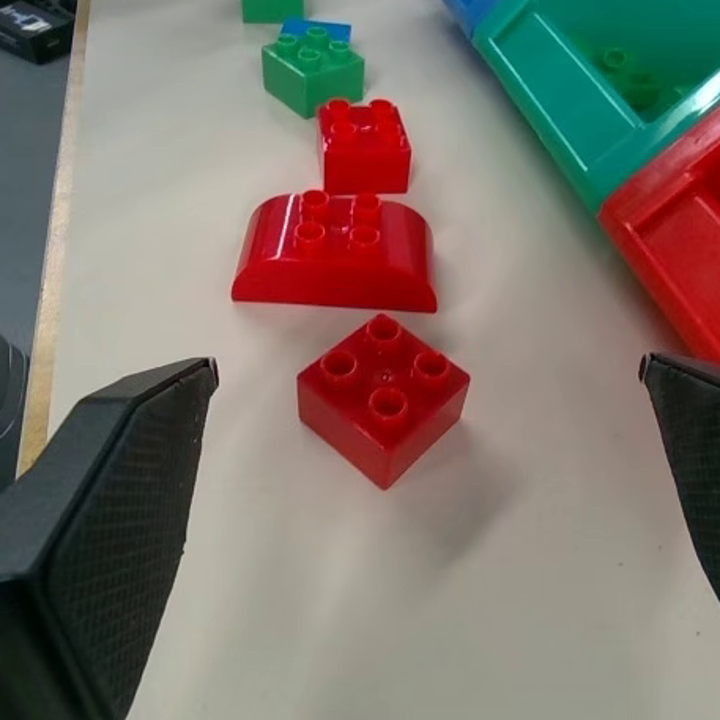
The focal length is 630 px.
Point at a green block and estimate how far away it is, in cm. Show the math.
Pixel: (309, 70)
Edge pixels: (265, 86), (357, 55)
Size in the image = sqrt((357 - 265)^2 + (86 - 55)^2) = 97 px
Physical size: about 4.3 cm
Distance from the camera = focal length * physical size / size in the image = 630 * 4.3 / 97 = 27.9 cm
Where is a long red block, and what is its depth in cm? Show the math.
Pixel: (383, 396)
Edge pixels: (334, 448), (425, 343)
Size in the image = sqrt((425 - 334)^2 + (448 - 343)^2) = 139 px
Physical size: about 3.5 cm
Distance from the camera = focal length * physical size / size in the image = 630 * 3.5 / 139 = 15.9 cm
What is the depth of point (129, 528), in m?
0.07
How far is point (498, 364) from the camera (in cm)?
18.5
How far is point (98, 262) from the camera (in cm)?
20.0
